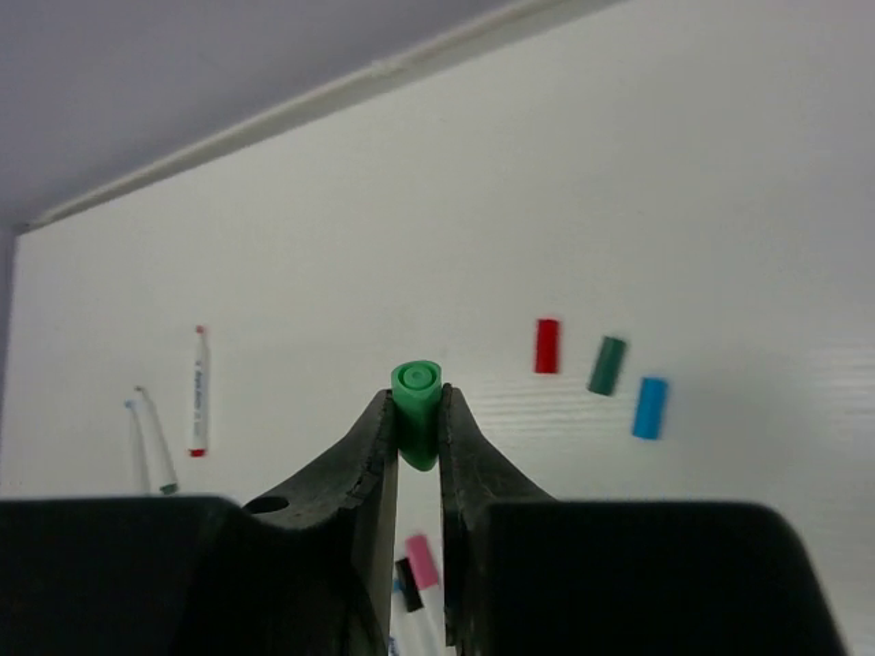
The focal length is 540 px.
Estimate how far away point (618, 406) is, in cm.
27.7
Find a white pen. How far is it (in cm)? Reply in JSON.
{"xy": [201, 361], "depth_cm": 46.4}
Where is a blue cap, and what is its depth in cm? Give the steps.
Position in the image: (654, 388)
Endpoints: (645, 437), (656, 377)
Span in pixels = sqrt((656 - 645)**2 + (437 - 377)**2) = 61 px
Actual span ~ 3.0 cm
Depth = focal length * actual span / span in pixels = 540 * 3.0 / 61 = 26.6 cm
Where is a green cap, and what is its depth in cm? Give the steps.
Position in the image: (414, 379)
Endpoints: (416, 361), (416, 468)
Span in pixels = 468 - 361 = 107 px
Actual span ~ 2.7 cm
Depth = focal length * actual span / span in pixels = 540 * 2.7 / 107 = 13.6 cm
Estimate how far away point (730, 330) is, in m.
0.25
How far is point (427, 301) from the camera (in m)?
0.35
